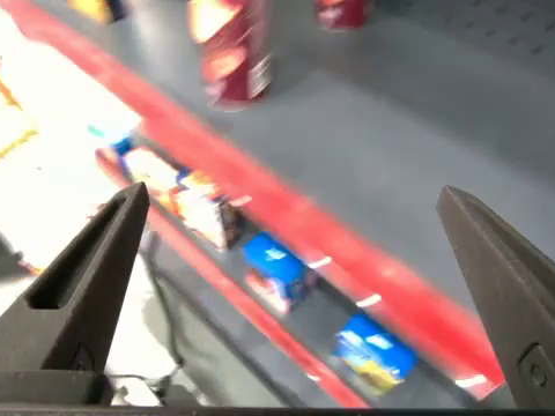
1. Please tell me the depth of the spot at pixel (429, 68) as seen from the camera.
380 millimeters
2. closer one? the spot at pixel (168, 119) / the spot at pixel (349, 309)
The spot at pixel (168, 119)
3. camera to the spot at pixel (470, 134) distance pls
330 millimeters
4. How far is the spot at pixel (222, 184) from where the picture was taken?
363 millimeters
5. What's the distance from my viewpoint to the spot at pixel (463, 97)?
355 millimeters
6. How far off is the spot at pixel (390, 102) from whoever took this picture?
359 millimeters
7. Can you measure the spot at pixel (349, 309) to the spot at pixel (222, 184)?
355 millimeters
